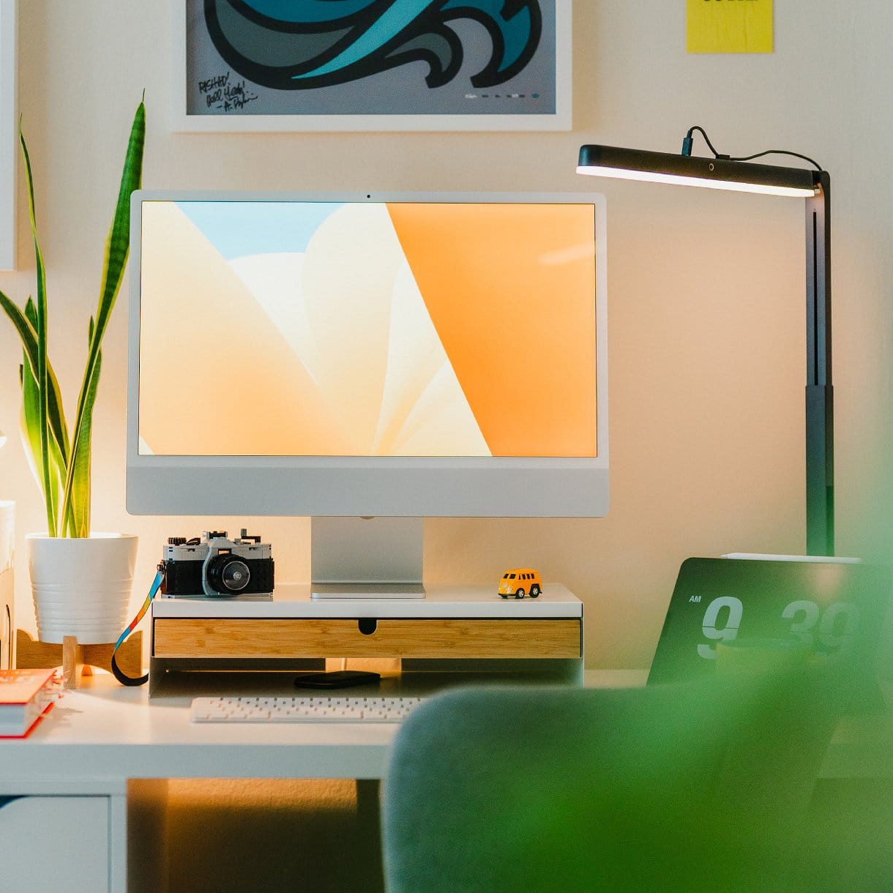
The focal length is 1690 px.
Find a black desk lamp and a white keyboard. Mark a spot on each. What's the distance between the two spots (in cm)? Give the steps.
Black desk lamp: at (817, 277), depth ≈ 216.0 cm
White keyboard: at (303, 707), depth ≈ 190.2 cm
Offset in the image plane ≈ 81.3 cm
Depth offset = 216.0 − 190.2 = 25.8 cm
Distance = √(offset in the image plane² + depth offset²) = √(81.3² + 25.8²) = 85.3 cm
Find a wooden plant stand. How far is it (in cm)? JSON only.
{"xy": [79, 656], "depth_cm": 208.3}
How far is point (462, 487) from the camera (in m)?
2.073
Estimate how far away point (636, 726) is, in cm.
134.6
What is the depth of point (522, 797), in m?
1.349
